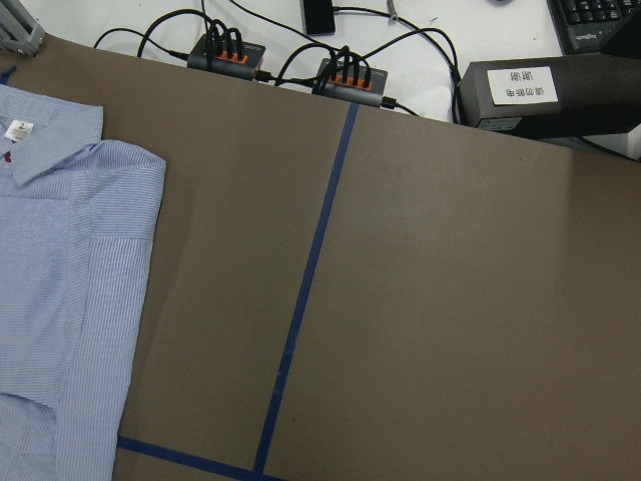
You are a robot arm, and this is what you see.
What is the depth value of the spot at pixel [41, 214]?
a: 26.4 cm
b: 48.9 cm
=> b
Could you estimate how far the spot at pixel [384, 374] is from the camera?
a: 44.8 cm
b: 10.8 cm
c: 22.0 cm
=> a
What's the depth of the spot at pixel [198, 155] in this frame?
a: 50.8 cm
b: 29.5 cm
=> a
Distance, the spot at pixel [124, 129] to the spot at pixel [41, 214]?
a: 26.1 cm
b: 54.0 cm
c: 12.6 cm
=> c
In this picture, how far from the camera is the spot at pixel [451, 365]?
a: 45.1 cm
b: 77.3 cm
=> a
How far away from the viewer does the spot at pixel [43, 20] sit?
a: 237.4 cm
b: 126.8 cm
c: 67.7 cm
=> c
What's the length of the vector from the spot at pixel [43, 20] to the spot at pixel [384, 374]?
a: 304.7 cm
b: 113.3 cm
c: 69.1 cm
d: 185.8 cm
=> c
